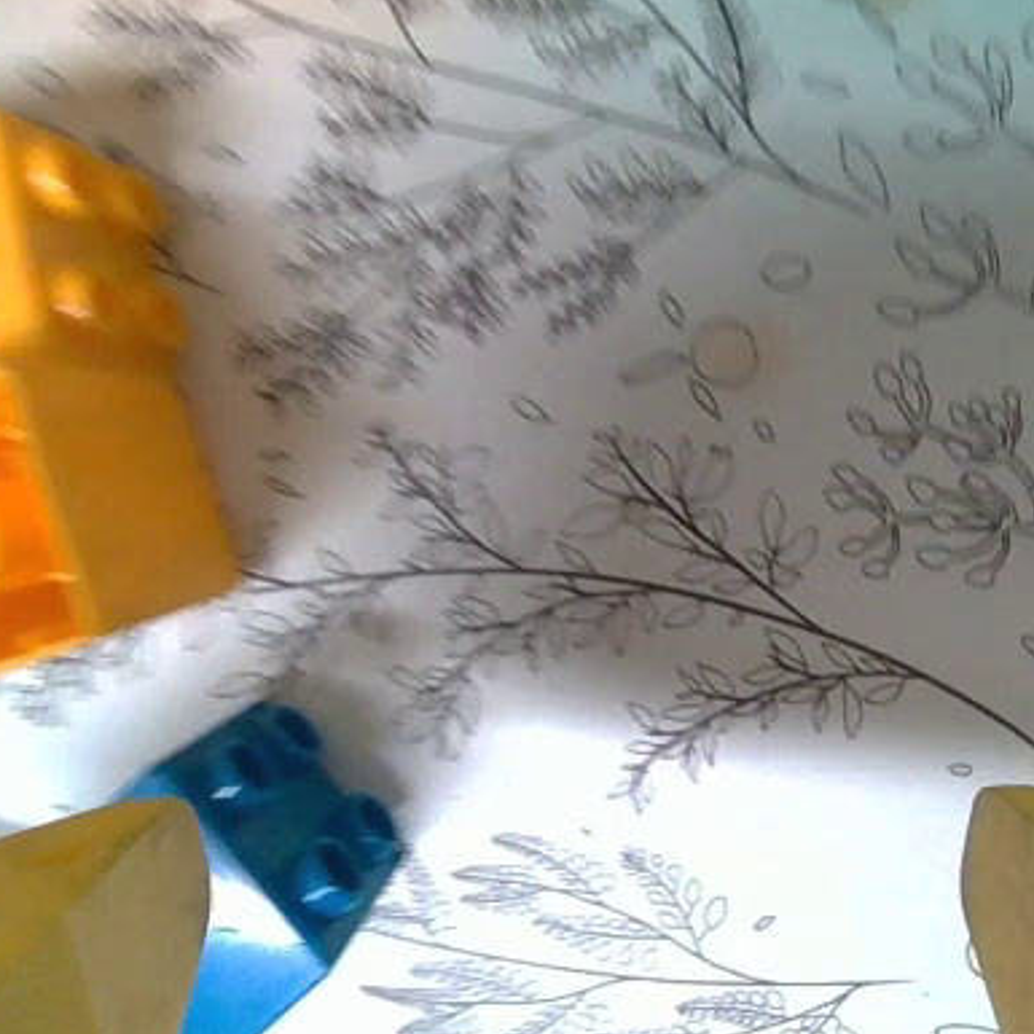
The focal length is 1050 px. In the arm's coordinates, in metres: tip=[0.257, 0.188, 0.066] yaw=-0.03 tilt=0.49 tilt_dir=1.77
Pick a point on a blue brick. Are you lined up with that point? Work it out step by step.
Blue brick: at (286, 809)
Where the gripper would land: (625, 711)
Error right in the image ≈ -0.041 m
Error up in the image ≈ -0.009 m
Image right, in the arm's axes = (cos(yaw), sin(yaw)) = (cos(-0.03), sin(-0.03)) = (1.000, -0.030)
Image up, in the arm's axes = (-sin(yaw), cos(yaw)) = (0.030, 1.000)
Move = error right × image right + error up × image up = -0.041 × (1.000, -0.030) + (-0.009) × (0.030, 1.000) = (-0.041, -0.008) m
Goal = tip + move = (0.257, 0.188) + (-0.041, -0.008) = (0.216, 0.180) m
Distance to move = √((-0.041)² + (-0.008)²) = 0.042 m
Lined up (within 0.02 m)? 0.042 ≥ 0.02, so no
